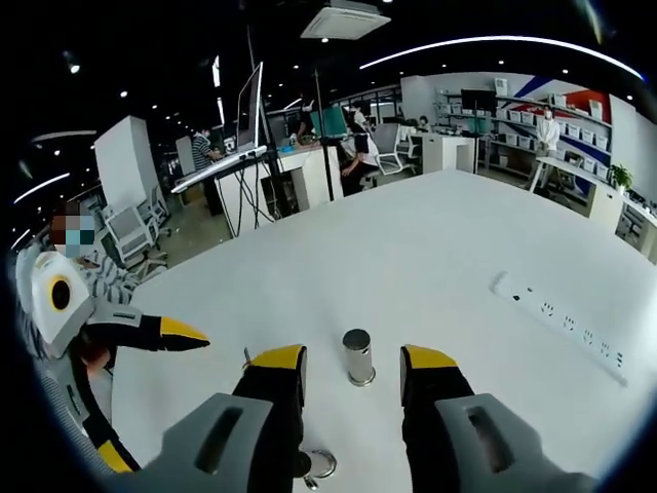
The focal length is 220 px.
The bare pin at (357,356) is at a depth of 14 cm.
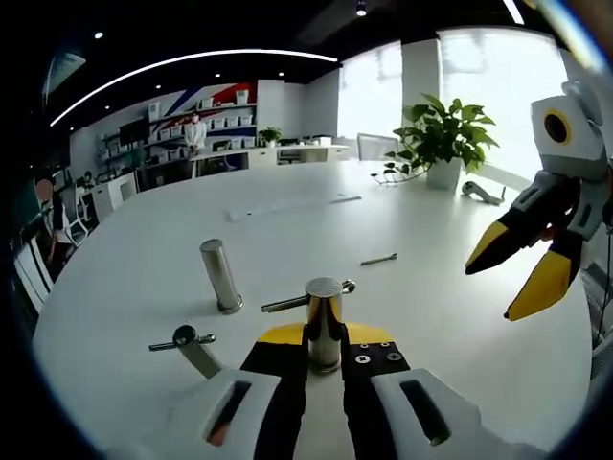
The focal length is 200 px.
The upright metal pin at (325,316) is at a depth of 10 cm.
